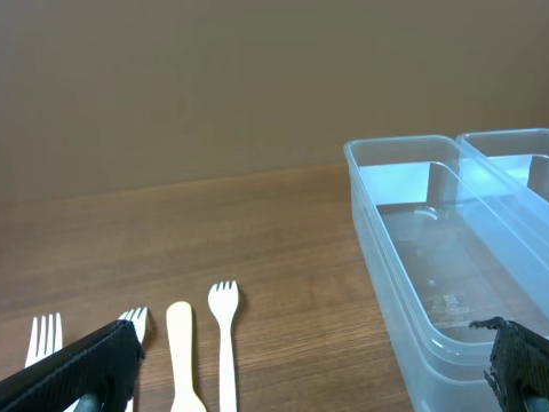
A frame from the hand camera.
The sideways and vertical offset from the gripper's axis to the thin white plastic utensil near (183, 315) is 12.2 cm left and 16.6 cm down.
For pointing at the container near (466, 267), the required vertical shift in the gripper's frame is down.
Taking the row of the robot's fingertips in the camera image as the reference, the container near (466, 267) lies above it.
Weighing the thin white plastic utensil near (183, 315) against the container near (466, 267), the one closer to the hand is the thin white plastic utensil.
